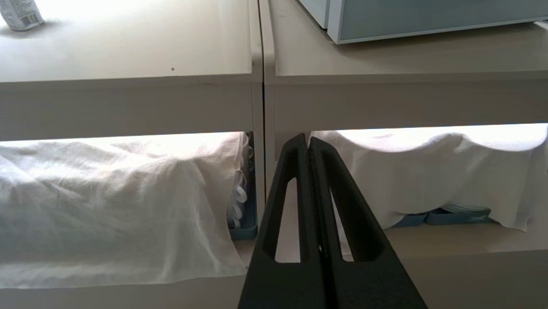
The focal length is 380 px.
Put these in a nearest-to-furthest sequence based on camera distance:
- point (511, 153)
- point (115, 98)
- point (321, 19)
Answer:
point (115, 98) < point (321, 19) < point (511, 153)

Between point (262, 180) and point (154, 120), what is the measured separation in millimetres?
213

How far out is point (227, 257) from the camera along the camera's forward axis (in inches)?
32.91

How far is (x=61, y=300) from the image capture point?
881mm

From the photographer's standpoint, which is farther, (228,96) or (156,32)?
(156,32)

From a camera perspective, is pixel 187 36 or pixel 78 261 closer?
pixel 187 36

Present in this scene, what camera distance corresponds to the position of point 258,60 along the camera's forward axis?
0.49 m

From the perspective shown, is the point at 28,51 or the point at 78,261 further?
the point at 78,261

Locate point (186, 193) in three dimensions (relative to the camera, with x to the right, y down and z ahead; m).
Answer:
(-0.185, 0.082, 0.793)

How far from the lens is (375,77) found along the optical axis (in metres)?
0.52

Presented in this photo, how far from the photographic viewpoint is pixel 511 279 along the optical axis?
38.57 inches

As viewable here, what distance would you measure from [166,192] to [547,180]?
1.03m

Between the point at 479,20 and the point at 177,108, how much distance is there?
18.71 inches

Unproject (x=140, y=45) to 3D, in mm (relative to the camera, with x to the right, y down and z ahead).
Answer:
(-197, -160, 560)

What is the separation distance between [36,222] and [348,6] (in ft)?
2.53

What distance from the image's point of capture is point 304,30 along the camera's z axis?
1.993ft

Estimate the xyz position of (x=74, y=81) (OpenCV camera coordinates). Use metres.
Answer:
(-0.259, -0.095, 0.491)

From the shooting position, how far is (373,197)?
83.2 cm

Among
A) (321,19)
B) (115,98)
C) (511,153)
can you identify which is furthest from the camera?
(511,153)

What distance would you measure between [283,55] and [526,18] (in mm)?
398

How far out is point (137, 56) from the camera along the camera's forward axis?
53.3cm

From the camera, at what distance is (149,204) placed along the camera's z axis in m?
0.80

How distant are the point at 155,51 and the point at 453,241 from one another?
78.7 cm
